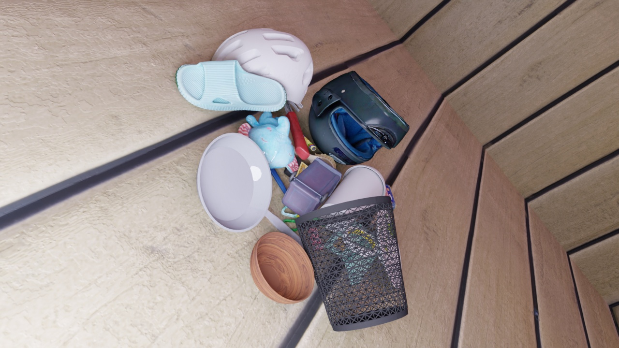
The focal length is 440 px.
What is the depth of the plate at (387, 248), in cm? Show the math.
Opposite edges: (381, 210), (394, 288)
Real span across the line of sight ≈ 22.1 cm
Apparent span = √((394 - 381)² + (288 - 210)²) = 79 px
Distance = focal length × real span / apparent span = 440 × 22.1 / 79 = 123.1 cm
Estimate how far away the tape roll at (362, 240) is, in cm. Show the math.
Opposite edges: (343, 242), (375, 242)
Real span across the line of sight ≈ 8.1 cm
Apparent span = 375 - 343 = 32 px
Distance = focal length × real span / apparent span = 440 × 8.1 / 32 = 111.4 cm
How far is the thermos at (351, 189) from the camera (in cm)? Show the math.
Opposite edges: (320, 208), (389, 194)
Real span across the line of sight ≈ 19.1 cm
Apparent span = √((389 - 320)² + (208 - 194)²) = 70 px
Distance = focal length × real span / apparent span = 440 × 19.1 / 70 = 120.1 cm
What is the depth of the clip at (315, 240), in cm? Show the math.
Opposite edges: (310, 228), (320, 250)
Real span across the line of sight ≈ 5.9 cm
Apparent span = √((320 - 310)² + (250 - 228)²) = 24 px
Distance = focal length × real span / apparent span = 440 × 5.9 / 24 = 108.2 cm
